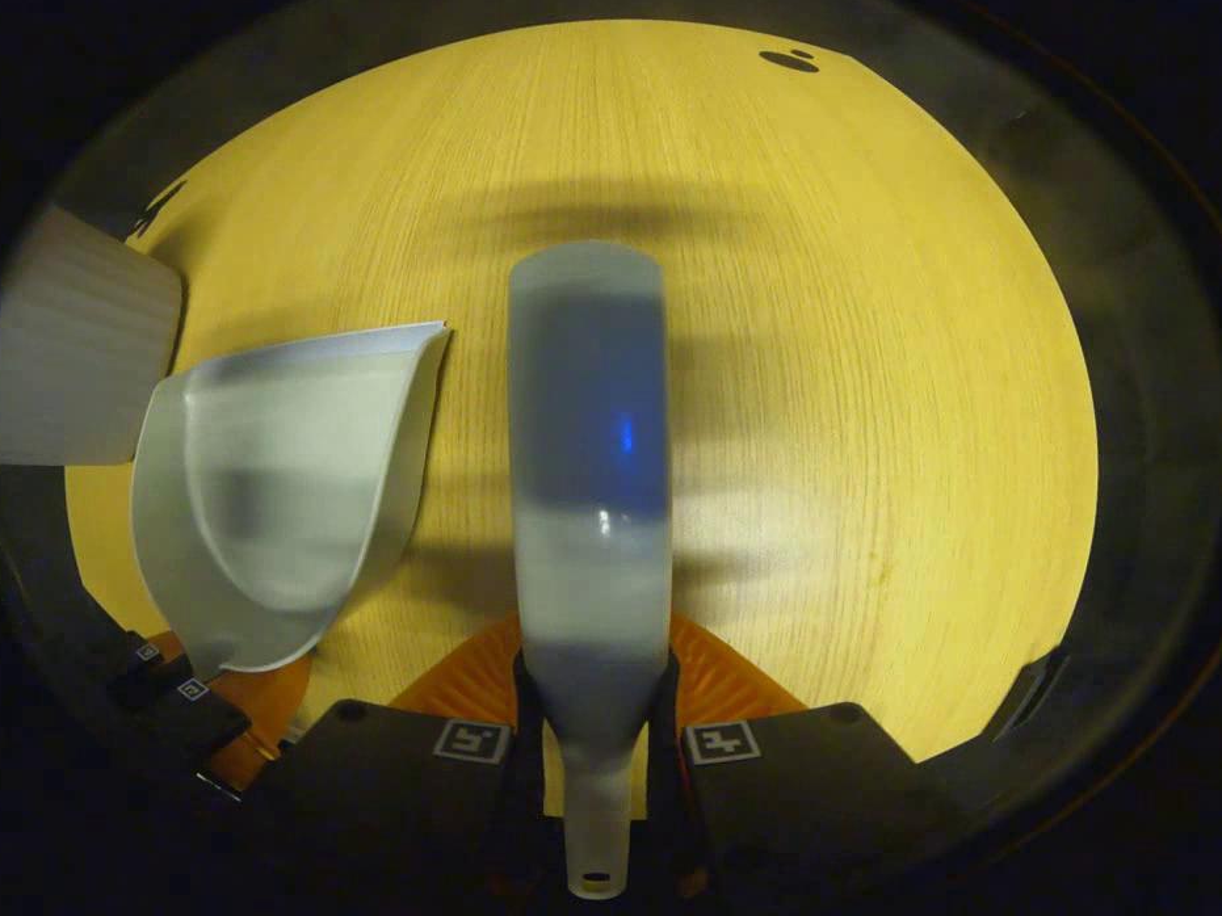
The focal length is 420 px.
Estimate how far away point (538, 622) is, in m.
0.092
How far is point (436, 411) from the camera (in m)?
0.158
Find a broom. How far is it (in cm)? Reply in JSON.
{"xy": [589, 496], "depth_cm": 8.7}
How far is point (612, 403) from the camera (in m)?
0.088
